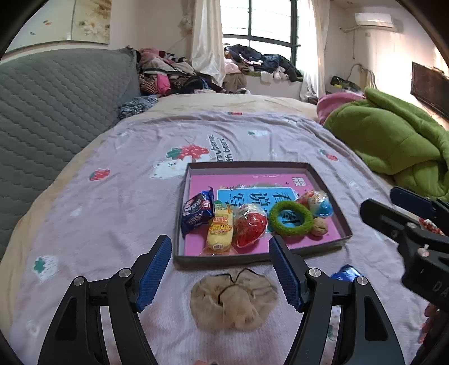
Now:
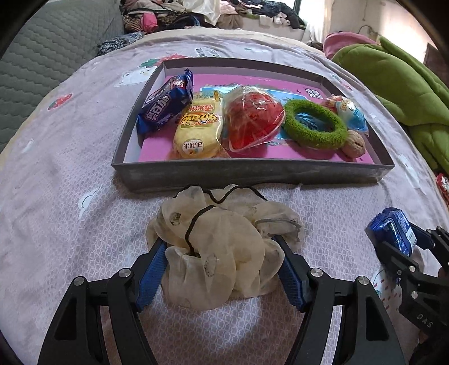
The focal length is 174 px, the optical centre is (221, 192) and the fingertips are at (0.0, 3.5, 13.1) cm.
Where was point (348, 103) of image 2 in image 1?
[317, 197]
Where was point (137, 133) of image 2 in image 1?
[181, 232]
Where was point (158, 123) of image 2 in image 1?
[194, 225]
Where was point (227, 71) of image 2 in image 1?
[235, 171]
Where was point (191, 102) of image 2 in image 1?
[214, 215]
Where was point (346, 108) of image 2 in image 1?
[315, 202]
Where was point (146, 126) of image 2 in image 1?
[187, 227]
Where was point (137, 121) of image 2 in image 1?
[181, 224]
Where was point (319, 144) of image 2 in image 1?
[291, 235]
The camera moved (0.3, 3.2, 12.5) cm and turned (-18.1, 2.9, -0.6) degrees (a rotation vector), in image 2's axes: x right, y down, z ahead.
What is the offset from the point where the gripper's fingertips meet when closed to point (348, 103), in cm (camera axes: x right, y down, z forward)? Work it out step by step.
Match in image 1: (317, 197)
Lens distortion: too large to triangulate
Depth by eye ~ 14.9 cm
Right of the camera ~ 15.6 cm
Down from the camera ~ -11.0 cm
From the fingertips = (right, down, depth) - fingertips = (15.6, -11.0, 14.9) - (0.0, 3.5, 13.1) = (15.6, -14.5, 1.8) cm
Is that point where the fingertips would close? no
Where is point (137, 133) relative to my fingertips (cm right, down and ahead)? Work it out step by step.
Match in image 1: (181, 232)
Lens distortion: too large to triangulate
Depth by eye ~ 14.3 cm
Right of the camera ~ -8.0 cm
Down from the camera ~ -5.5 cm
From the fingertips = (right, down, depth) - fingertips = (-8.0, -5.5, 14.3) - (0.0, 3.5, 13.1) = (-8.0, -9.0, 1.2) cm
Is that point where the fingertips would close? no
